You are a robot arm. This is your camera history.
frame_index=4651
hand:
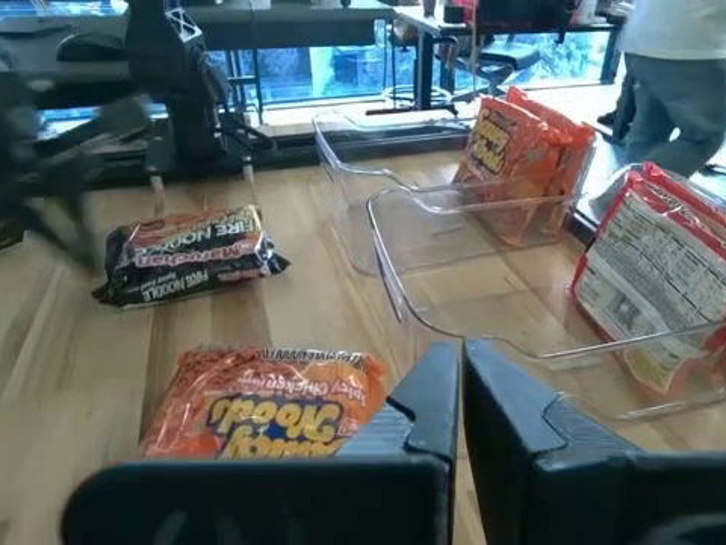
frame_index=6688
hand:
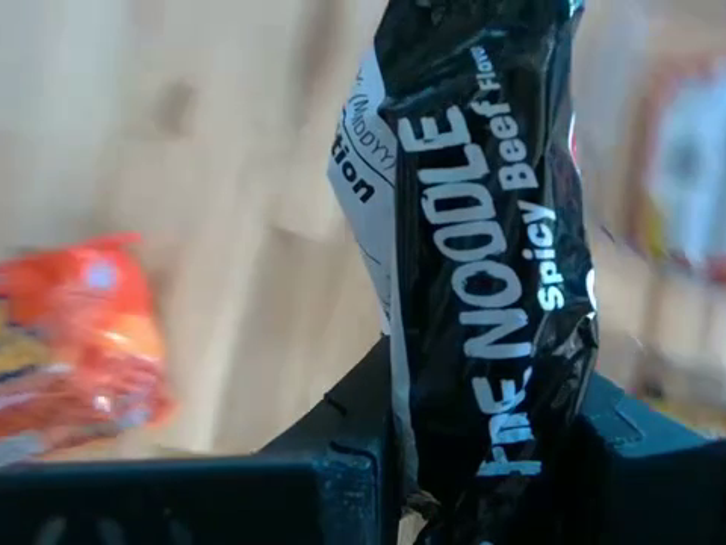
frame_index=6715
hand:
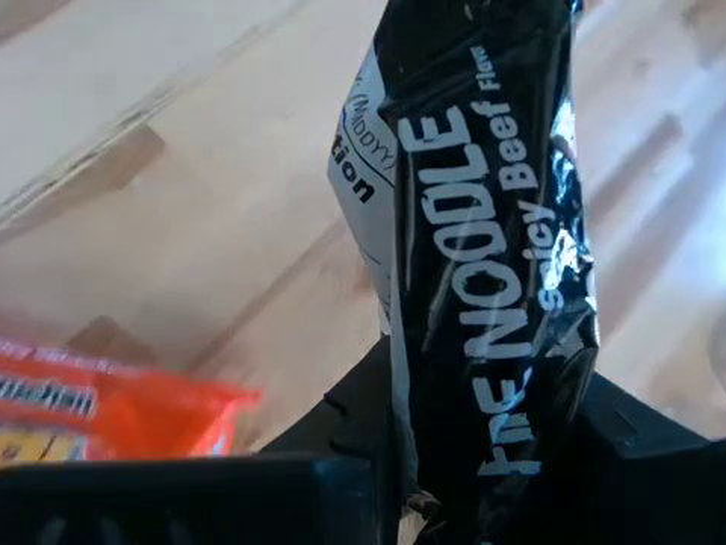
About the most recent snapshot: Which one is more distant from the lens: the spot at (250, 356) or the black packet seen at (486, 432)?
The spot at (250, 356)
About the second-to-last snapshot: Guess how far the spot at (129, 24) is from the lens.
31.1 cm
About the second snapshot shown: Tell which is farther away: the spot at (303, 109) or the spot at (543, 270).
The spot at (303, 109)
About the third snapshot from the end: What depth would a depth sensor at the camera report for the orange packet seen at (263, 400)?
28.8 cm
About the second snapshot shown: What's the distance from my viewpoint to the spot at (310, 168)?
31.5 cm
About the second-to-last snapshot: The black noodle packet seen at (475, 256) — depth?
6.1 cm
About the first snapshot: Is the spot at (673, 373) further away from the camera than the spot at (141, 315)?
No
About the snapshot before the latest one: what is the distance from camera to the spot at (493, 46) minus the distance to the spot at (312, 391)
-25.4 cm
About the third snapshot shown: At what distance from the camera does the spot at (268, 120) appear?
21.8 cm
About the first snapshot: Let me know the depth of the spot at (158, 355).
37.7 cm
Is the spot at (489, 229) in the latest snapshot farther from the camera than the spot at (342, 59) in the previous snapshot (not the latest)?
No
